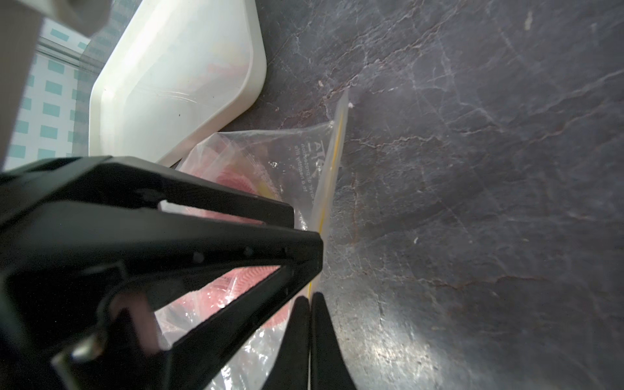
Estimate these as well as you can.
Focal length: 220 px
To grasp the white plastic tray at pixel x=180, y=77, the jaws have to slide left.
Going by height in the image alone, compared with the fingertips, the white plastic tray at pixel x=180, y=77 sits higher.
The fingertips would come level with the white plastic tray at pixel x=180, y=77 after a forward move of 231 millimeters.
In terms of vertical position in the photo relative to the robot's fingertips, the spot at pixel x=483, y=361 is further down.
